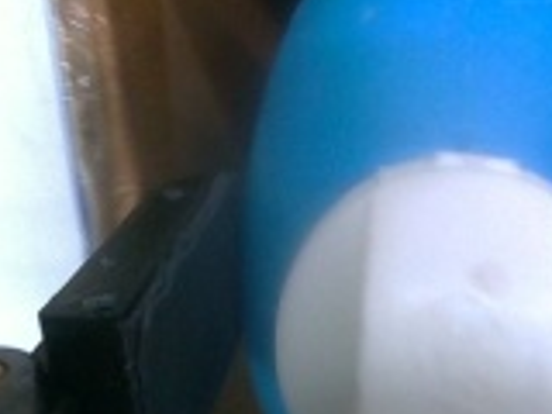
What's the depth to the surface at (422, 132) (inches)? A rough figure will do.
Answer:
Estimated at 3 in.
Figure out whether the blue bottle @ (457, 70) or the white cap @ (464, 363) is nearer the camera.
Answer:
Closer: the white cap
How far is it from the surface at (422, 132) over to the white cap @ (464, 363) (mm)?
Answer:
roughly 28 mm
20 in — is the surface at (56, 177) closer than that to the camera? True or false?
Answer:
True
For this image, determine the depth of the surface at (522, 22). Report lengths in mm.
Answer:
Maybe 74 mm.
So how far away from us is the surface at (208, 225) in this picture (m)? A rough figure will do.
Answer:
Approximately 0.09 m.
